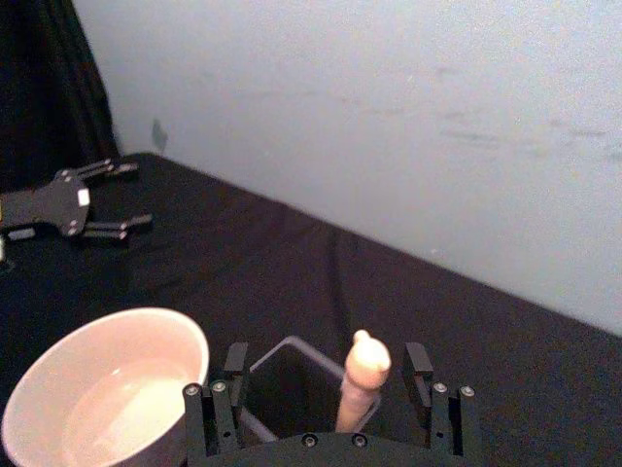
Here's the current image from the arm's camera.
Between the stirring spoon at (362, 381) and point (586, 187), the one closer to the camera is the stirring spoon at (362, 381).
